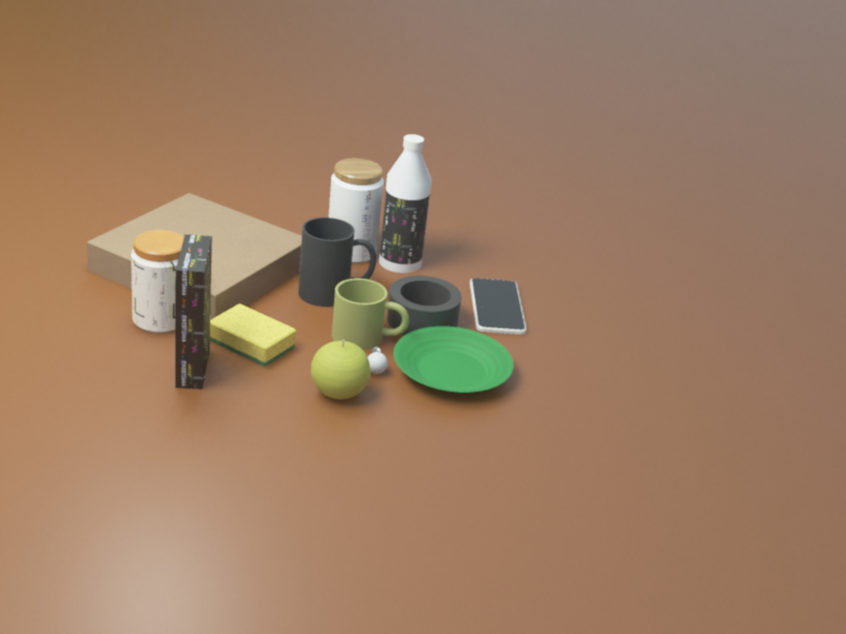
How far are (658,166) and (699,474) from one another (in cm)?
102.2

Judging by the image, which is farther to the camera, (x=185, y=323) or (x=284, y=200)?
(x=284, y=200)

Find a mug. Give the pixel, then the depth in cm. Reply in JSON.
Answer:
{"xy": [363, 314], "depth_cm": 170.8}

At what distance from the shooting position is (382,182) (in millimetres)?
1917

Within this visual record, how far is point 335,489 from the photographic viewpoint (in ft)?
4.805

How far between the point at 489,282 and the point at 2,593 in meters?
0.929

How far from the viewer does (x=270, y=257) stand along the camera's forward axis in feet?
6.052

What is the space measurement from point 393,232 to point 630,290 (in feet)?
1.309

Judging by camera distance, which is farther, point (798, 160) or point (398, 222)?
point (798, 160)

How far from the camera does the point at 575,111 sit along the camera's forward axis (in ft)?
8.755

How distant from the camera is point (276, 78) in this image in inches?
104.43

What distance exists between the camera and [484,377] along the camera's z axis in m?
1.703

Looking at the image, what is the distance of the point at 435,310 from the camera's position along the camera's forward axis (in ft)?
5.778

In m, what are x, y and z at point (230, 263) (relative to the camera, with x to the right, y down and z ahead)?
(-0.286, -0.079, 1.814)

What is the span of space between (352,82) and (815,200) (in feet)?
3.316

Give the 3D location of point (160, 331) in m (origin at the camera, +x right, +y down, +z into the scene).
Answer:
(-0.369, 0.020, 1.713)

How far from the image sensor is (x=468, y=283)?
6.373 feet

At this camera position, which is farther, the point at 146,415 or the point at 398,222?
the point at 398,222
